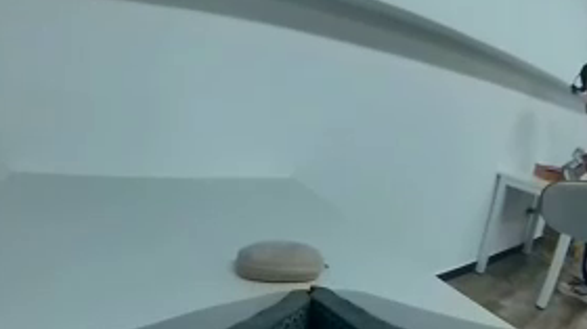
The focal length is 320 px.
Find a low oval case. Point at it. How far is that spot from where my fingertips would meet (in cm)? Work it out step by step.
Where the fingertips would meet: at (322, 276), depth ≈ 11.0 cm
Low oval case: at (277, 262), depth ≈ 59.8 cm
Ahead = object depth - fingertip depth = 59.8 - 11.0 = 48.8 cm
Right of the fingertips ≈ -5.3 cm
Down from the fingertips ≈ 20.7 cm
Total distance = √(ahead² + right² + down²) = √(48.8² + (-5.3)² + 20.7²) = 53.3 cm
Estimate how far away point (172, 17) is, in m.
1.05
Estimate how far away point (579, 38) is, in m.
2.27
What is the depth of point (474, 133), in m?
1.89
